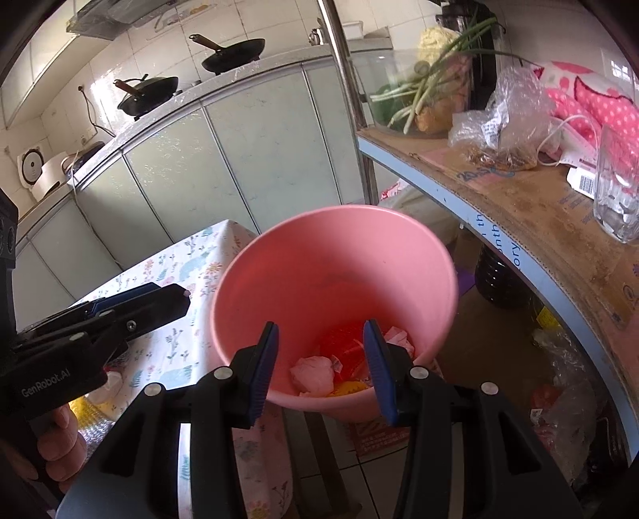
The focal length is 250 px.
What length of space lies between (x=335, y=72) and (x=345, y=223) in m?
0.801

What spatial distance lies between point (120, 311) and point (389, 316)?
32.6cm

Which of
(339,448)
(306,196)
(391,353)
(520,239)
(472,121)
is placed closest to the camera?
(391,353)

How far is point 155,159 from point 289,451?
1035 mm

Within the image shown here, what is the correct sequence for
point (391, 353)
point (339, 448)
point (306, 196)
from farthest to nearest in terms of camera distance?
point (306, 196) → point (339, 448) → point (391, 353)

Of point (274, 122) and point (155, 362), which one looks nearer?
point (155, 362)

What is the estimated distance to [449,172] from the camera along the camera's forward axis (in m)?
0.241

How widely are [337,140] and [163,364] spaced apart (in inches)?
37.77

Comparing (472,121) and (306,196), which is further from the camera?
(306,196)

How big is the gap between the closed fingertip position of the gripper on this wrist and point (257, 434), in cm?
11.6

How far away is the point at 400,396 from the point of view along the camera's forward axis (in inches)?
2.67

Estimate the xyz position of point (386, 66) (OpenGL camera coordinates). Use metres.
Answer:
(0.106, 0.316, -0.287)

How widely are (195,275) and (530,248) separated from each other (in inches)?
14.05

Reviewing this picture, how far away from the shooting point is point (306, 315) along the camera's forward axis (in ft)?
1.128

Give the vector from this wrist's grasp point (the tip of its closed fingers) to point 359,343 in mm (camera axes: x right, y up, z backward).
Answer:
(58, -83, -224)

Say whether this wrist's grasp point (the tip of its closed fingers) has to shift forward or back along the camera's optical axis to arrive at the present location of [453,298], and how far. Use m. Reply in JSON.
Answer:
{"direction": "forward", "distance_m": 0.031}

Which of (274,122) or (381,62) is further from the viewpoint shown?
(274,122)

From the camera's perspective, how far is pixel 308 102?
78.5 cm

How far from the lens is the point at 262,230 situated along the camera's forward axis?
1090 mm

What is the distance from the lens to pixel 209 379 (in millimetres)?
71

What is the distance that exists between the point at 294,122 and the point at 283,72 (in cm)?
21.0

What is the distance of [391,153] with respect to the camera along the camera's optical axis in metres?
0.354

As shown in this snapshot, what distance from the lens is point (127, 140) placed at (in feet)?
2.141

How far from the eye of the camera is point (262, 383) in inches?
3.22

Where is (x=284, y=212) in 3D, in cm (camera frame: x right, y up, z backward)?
(-15.9, 23.0, -106.5)

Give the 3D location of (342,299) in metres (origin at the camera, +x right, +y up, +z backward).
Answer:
(0.032, -0.052, -0.360)

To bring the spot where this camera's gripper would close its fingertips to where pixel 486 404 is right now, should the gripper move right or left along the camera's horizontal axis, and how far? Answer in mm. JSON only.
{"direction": "right", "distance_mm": 51}
